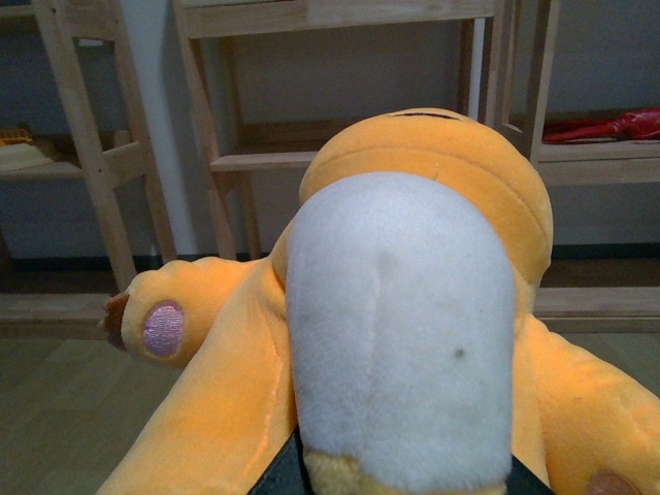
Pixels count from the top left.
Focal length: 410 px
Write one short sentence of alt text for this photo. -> A soft orange toy with a pale belly is seen close up in front of wooden shelves.
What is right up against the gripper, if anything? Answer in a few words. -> An orange and white stuffed toy
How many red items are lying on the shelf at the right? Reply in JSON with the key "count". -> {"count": 1}
distance camera the plush toy near <402, 321>
Give it in millimetres. Return JSON. -> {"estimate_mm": 64}
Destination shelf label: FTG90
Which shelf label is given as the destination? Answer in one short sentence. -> The destination shelf label is FTG90.
